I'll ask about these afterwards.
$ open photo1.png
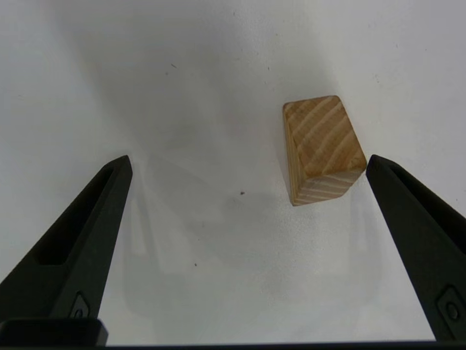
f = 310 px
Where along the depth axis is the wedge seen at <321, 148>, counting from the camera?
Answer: 12.5 cm
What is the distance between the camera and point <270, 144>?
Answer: 13.9 cm
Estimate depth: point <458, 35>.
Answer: 13.5 cm
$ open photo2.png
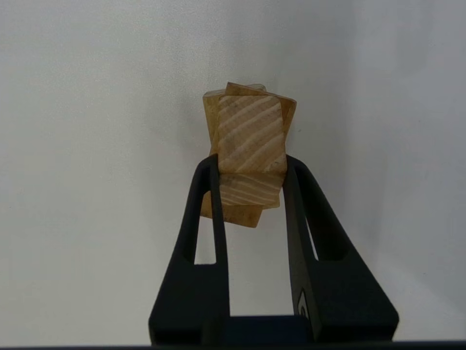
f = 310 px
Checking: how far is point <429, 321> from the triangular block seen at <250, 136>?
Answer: 19.6 cm
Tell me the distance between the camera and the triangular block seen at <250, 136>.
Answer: 12.1 cm
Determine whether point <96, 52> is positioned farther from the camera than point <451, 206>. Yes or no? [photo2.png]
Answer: no
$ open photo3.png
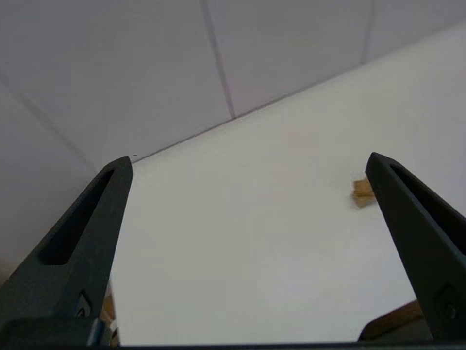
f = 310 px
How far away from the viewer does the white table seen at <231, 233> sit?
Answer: 68.6 cm
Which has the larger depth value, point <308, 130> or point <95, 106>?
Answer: point <308, 130>
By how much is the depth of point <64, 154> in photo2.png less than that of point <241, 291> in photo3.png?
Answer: 43.8 cm
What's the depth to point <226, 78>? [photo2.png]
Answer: 16.1 cm
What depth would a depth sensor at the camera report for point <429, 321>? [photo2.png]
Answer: 21.4 cm
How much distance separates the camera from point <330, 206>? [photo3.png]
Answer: 67.7 cm
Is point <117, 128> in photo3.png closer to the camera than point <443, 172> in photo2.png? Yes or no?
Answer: no
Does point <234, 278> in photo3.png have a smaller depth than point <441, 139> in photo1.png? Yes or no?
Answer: no
